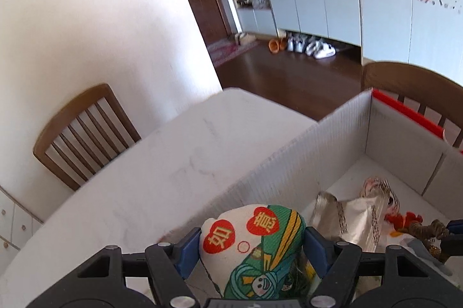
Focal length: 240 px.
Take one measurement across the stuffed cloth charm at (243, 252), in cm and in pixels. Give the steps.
Actual span ≈ 6.0 cm
Endpoints: (199, 254), (301, 250)
Span in the image = sqrt((301 - 199)^2 + (254 - 250)^2) = 102 px
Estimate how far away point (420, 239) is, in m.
0.174
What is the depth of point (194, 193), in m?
0.345
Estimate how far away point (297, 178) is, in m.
0.240
